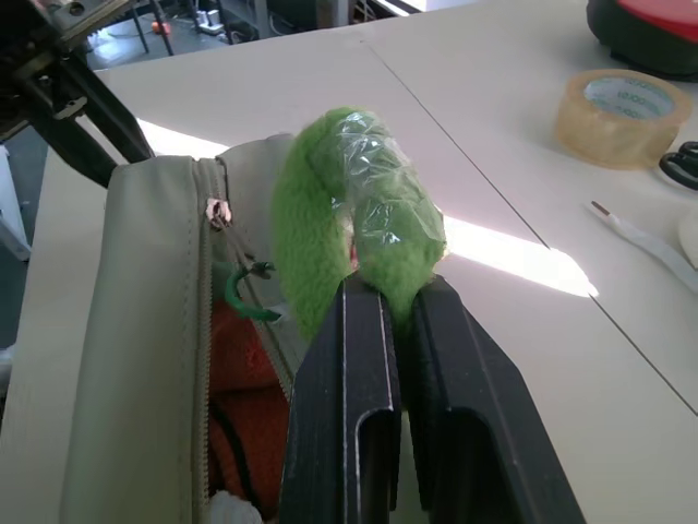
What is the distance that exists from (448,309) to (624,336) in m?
0.263

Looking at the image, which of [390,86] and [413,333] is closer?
[413,333]

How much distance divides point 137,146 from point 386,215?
0.504ft

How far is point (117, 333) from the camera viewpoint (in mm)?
125

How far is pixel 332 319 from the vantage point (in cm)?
7.3

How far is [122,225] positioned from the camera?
0.475 ft

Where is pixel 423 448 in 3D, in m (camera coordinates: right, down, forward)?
(0.012, 0.029, 0.066)

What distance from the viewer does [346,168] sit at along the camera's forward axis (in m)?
0.100

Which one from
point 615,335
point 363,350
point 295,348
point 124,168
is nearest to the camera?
point 363,350

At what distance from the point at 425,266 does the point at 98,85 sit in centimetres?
17.0

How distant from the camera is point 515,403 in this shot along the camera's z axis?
61 mm

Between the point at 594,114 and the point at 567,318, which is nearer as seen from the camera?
the point at 567,318

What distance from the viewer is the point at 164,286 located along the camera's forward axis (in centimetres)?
13.3

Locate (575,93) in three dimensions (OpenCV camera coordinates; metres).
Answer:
(0.212, -0.154, 0.399)

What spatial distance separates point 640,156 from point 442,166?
17.6 cm

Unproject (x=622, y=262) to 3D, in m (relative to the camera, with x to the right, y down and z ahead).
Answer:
(0.203, 0.002, 0.317)

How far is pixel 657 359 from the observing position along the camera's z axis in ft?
0.870

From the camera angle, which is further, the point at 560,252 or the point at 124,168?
the point at 560,252

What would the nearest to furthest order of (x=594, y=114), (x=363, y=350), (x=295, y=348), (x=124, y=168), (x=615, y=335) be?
(x=363, y=350) → (x=295, y=348) → (x=124, y=168) → (x=615, y=335) → (x=594, y=114)

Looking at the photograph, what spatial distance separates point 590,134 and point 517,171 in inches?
2.73

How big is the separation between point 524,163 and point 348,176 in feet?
1.145

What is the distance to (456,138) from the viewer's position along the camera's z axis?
1.398 feet

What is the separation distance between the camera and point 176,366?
12.1 cm
